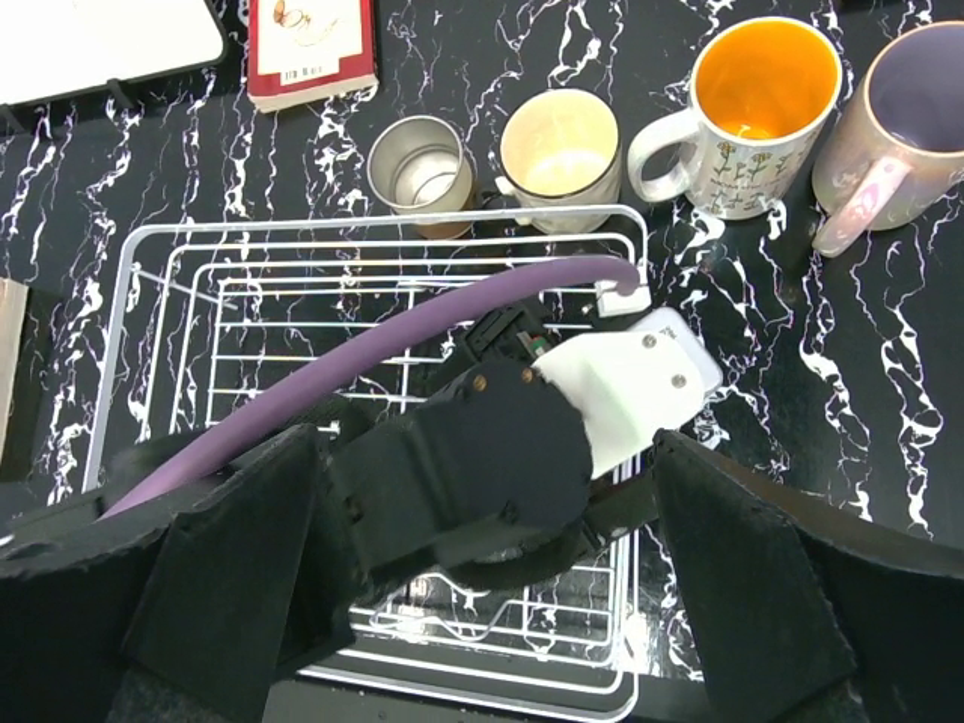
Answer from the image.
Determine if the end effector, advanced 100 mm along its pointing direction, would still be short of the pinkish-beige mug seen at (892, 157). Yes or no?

Yes.

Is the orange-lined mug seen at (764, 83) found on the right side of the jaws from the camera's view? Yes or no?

Yes.

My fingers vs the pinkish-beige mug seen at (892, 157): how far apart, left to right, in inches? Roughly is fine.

Right by 10 in.

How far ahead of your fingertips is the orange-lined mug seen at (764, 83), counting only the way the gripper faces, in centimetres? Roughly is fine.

33 cm.

